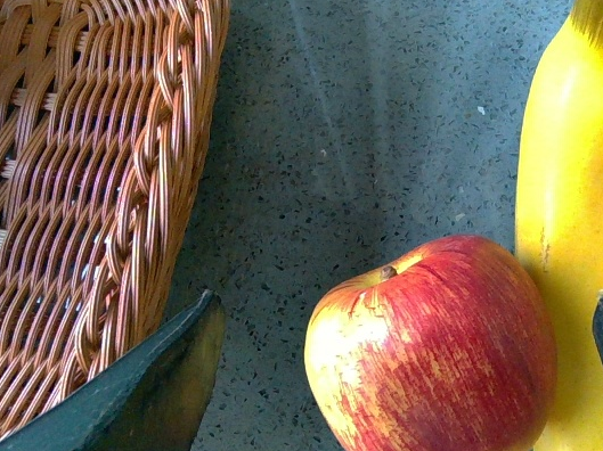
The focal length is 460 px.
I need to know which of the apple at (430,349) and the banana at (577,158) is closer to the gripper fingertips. The apple.
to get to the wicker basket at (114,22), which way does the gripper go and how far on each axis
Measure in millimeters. 125 millimetres to the left / 41 millimetres up / 151 millimetres forward.
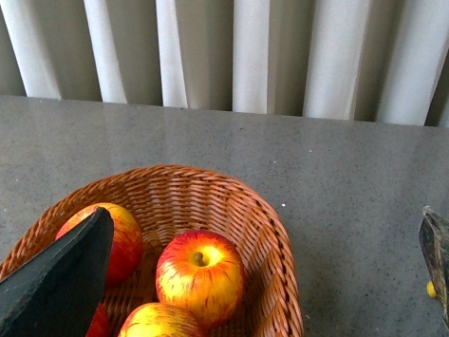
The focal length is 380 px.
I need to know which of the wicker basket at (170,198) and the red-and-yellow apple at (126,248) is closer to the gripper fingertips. The red-and-yellow apple.
